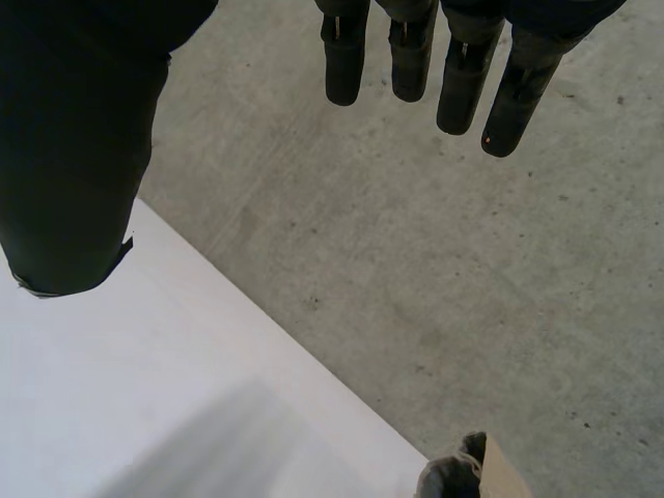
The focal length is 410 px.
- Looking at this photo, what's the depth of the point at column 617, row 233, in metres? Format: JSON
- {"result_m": 0.578}
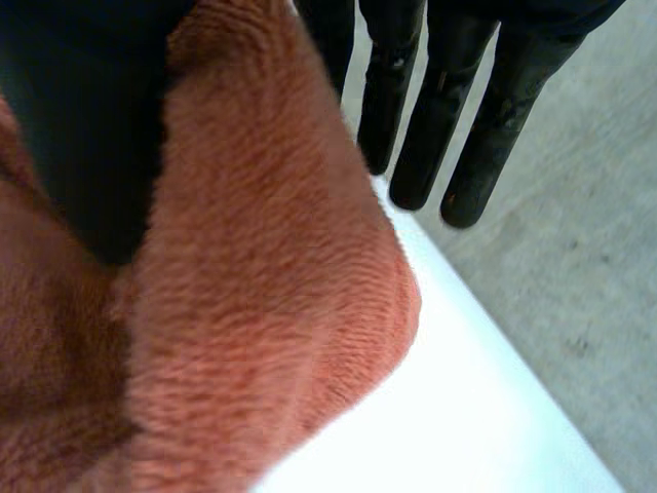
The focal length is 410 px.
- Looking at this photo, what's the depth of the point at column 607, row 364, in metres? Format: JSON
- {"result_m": 0.520}
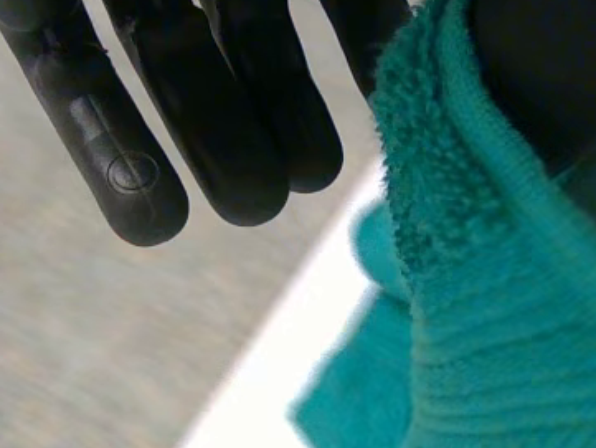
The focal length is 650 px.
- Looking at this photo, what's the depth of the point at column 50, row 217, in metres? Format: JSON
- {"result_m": 0.616}
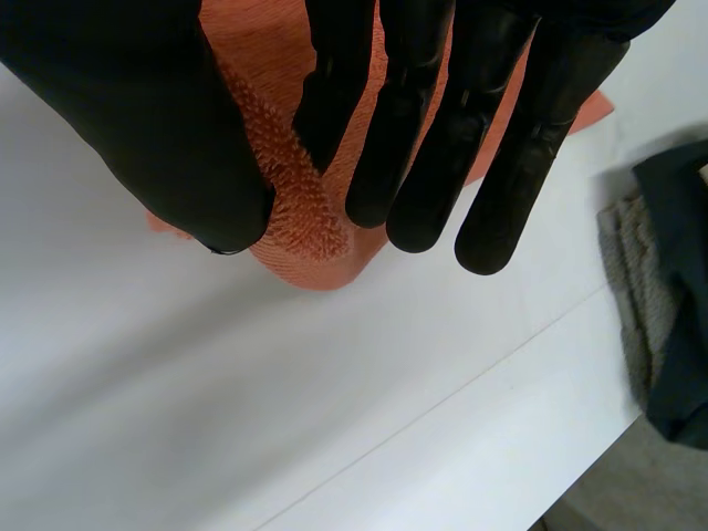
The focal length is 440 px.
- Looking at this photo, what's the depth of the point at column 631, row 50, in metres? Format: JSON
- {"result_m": 0.357}
